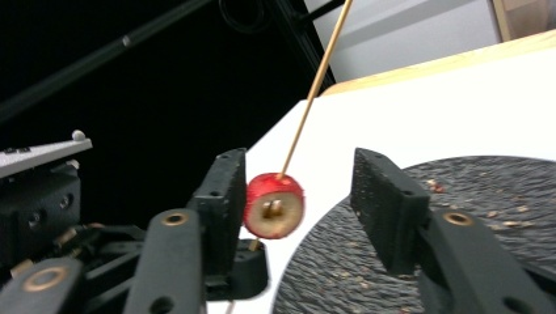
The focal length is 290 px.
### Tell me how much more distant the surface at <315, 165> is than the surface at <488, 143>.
By about 0.135 m.

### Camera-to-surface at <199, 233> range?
I'd say 0.065 m.

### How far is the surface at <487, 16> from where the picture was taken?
1.217 m or so.

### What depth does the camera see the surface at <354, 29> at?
The camera is 1.629 m from the surface at <354, 29>.

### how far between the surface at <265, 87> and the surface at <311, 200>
Estimated: 1.310 m.

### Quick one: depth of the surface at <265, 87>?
Roughly 1.546 m from the viewpoint.

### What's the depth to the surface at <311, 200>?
Roughly 0.312 m.

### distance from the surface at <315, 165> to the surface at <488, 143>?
0.187 m

